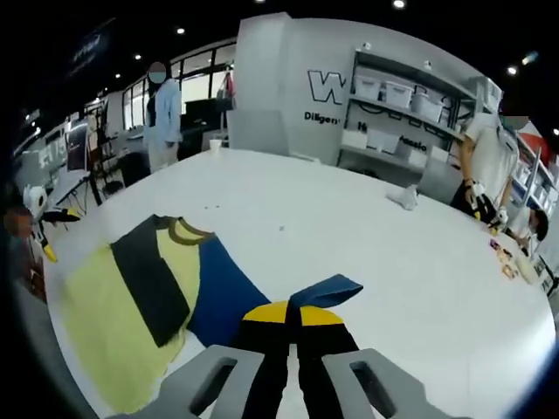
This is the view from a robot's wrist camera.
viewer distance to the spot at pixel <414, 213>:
595 mm.
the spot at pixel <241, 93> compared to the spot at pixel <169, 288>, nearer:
The spot at pixel <169, 288>.
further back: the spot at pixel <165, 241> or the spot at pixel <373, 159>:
The spot at pixel <373, 159>.
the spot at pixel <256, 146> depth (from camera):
1183 mm.
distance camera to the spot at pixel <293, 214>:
504 mm.
